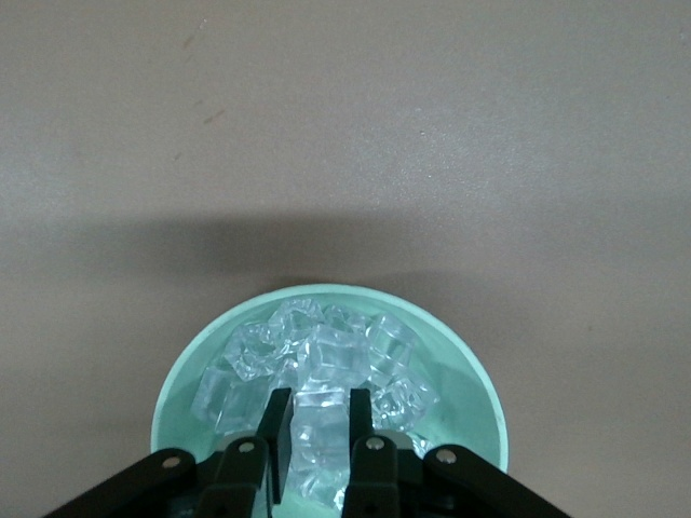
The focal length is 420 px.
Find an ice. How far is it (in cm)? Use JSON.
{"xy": [332, 355], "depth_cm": 18.4}
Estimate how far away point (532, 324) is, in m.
0.203
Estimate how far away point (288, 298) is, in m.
0.176
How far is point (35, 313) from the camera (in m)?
0.209
